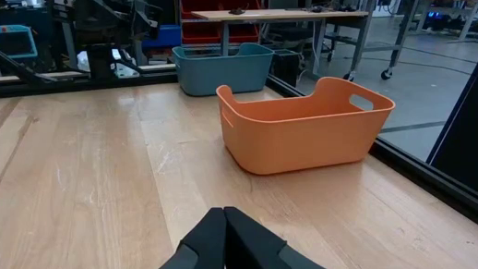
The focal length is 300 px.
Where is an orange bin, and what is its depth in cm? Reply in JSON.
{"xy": [293, 133], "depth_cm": 32.9}
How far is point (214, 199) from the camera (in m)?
0.334
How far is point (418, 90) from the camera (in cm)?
321.2
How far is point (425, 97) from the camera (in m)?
3.017
